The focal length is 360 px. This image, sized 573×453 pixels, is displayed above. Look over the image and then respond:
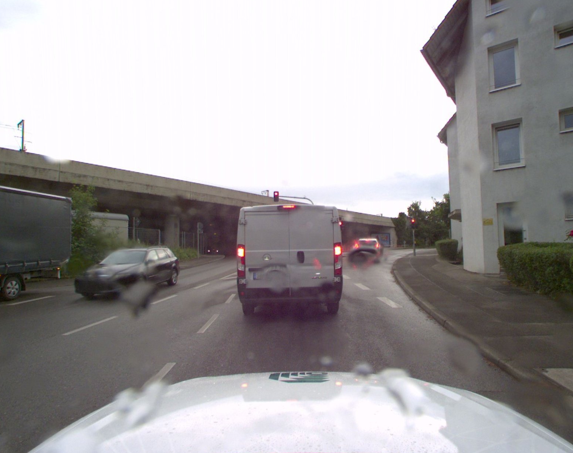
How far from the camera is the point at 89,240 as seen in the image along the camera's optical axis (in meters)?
18.0

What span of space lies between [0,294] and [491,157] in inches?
625

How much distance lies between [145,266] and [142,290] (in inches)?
30.3

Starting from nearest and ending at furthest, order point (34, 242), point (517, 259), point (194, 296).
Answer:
point (517, 259), point (194, 296), point (34, 242)

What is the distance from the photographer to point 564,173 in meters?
11.0

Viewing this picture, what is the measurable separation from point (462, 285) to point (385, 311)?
376 cm

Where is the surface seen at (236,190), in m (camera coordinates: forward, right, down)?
(40.26, -5.49, -3.95)

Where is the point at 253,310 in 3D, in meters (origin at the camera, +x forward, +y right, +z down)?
(6.69, -0.62, 1.55)

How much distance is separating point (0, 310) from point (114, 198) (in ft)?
84.0

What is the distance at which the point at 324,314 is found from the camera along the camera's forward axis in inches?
265

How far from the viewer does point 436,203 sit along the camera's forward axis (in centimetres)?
3320

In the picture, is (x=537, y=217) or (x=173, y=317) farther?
(x=537, y=217)

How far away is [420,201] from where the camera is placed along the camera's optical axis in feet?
259

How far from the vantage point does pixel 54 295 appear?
11.4m

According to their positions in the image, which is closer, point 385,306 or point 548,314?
point 548,314

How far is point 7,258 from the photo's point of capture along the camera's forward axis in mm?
10346

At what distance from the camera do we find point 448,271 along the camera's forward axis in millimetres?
14108

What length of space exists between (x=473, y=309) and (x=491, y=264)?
20.5 feet

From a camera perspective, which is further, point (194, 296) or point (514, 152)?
point (514, 152)

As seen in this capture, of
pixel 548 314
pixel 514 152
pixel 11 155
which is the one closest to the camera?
pixel 548 314

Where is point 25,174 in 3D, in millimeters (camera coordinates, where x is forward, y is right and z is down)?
(25487, -18132, -3539)

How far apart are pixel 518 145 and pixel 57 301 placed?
15.2 meters

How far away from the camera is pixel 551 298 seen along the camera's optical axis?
7.49 metres
